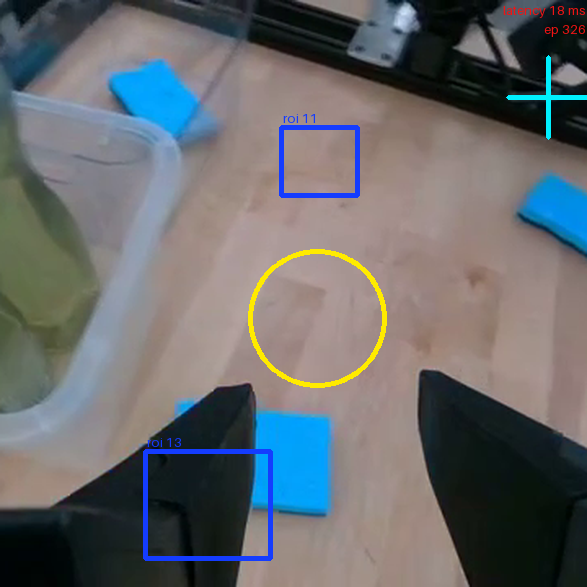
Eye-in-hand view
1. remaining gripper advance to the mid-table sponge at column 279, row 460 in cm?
18.6
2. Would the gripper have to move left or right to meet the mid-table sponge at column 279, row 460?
left
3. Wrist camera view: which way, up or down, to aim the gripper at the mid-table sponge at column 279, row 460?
down
